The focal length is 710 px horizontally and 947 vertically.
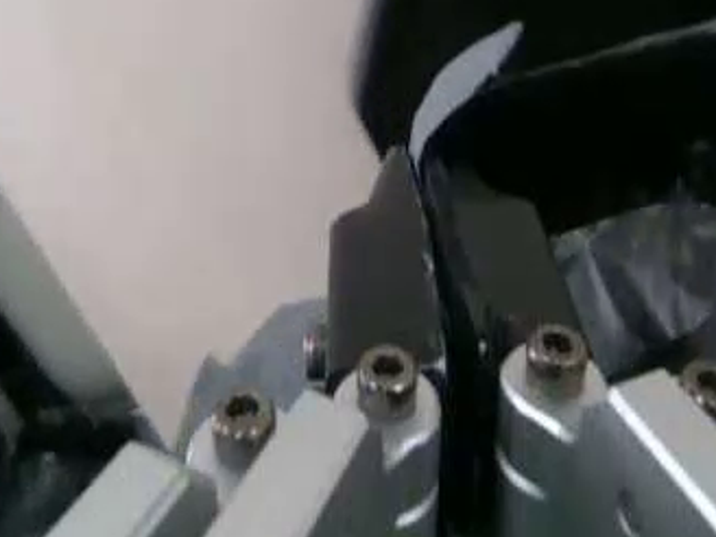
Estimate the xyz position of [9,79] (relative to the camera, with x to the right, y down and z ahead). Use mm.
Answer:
(-328, -133, 649)

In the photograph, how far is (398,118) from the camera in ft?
1.444

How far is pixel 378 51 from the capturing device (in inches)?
16.84

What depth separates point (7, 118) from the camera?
0.677m

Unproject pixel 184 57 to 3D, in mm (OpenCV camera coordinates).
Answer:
(-143, -130, 571)

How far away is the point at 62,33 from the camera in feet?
1.971

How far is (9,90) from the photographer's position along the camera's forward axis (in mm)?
656

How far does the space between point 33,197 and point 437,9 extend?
49.7 centimetres

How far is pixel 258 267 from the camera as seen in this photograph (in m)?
0.660

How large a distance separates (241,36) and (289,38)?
4.2 cm

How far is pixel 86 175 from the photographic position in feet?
2.225

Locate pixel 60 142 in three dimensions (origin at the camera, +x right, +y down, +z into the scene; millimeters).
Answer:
(-287, -91, 670)

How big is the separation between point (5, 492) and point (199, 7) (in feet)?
2.165

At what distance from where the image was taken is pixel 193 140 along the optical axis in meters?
0.612

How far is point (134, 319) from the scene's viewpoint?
76.6cm

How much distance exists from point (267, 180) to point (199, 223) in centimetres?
9.2
